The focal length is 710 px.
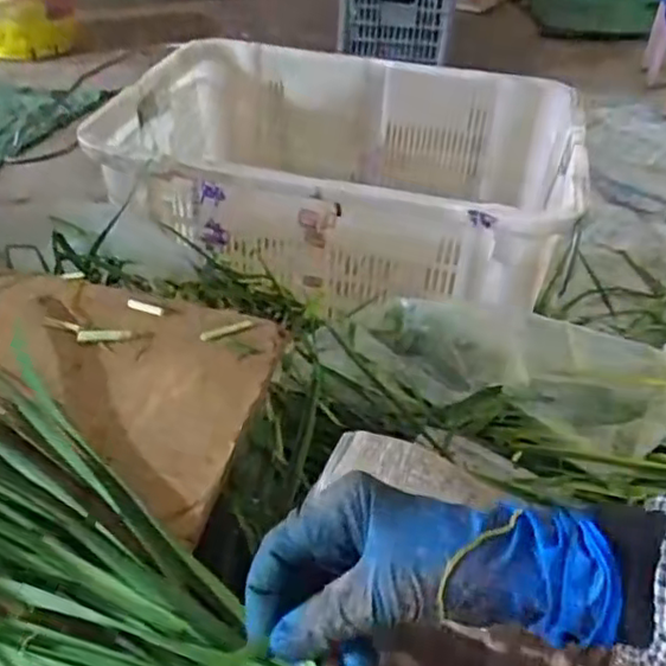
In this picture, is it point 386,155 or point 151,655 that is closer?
point 151,655

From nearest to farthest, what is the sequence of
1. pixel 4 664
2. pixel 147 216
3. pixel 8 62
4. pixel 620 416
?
pixel 4 664 → pixel 620 416 → pixel 147 216 → pixel 8 62

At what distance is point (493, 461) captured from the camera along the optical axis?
662 millimetres

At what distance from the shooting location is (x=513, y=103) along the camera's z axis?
46.88 inches

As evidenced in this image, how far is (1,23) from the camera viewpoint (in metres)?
1.90

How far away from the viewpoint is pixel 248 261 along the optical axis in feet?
3.22

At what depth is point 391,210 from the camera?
862 millimetres

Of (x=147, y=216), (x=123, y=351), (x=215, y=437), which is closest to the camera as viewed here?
(x=215, y=437)

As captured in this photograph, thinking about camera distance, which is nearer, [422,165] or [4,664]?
[4,664]

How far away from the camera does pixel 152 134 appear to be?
1.13m

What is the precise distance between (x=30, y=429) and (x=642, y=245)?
130.1cm

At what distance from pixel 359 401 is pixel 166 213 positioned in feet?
1.37

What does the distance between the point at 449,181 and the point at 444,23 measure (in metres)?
0.88

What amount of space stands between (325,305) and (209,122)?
46.1 centimetres

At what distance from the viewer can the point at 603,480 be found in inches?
25.63

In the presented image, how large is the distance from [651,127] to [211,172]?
149.5 cm

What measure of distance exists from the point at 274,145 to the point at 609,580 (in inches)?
44.52

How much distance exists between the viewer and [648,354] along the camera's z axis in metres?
0.75

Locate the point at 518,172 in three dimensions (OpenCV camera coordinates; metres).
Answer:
(0.340, -0.295, 1.298)

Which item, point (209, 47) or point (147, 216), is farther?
point (209, 47)

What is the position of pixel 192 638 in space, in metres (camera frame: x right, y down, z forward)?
(-0.065, 0.141, 0.334)

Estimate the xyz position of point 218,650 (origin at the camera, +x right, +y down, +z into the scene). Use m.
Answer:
(-0.052, 0.145, 0.329)

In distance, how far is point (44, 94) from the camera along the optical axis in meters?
1.81
